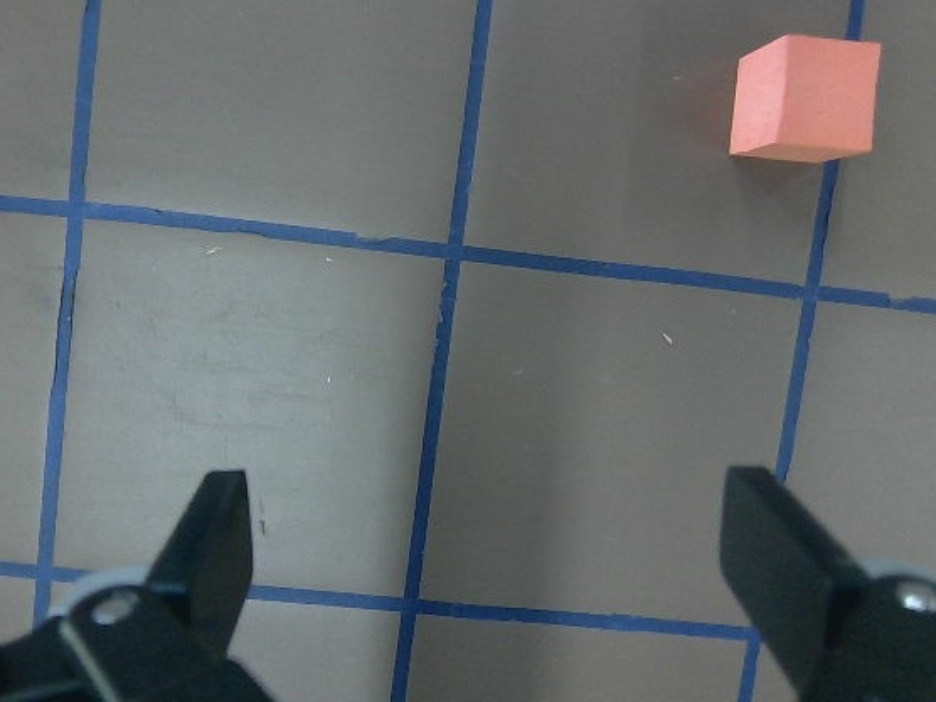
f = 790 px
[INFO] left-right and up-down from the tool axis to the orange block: Right by 19.7 centimeters and up by 9.4 centimeters.
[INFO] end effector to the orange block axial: 32.0 centimeters.
